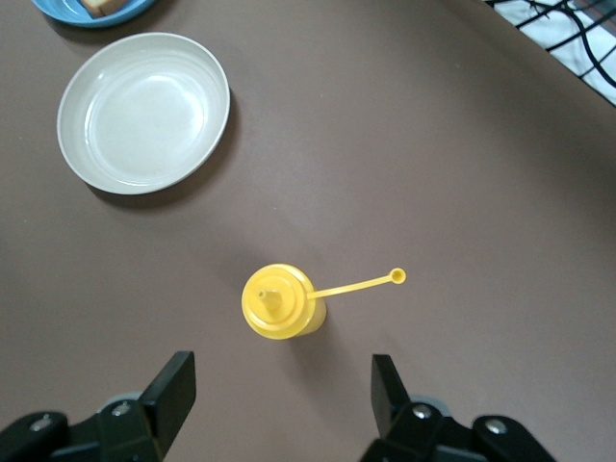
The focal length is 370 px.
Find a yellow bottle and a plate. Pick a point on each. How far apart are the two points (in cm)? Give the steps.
Yellow bottle: at (283, 307), depth: about 22.0 cm
Plate: at (144, 110), depth: about 43.1 cm
Difference across the image: about 25.7 cm
Depth difference = 43.1 - 22.0 = 21.1 cm
Straight-line distance = sqrt(difference across the image^2 + depth difference^2) = sqrt(25.7^2 + 21.1^2) = 33.3 cm
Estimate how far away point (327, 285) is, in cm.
37.2
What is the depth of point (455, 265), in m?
0.366
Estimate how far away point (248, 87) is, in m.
0.434
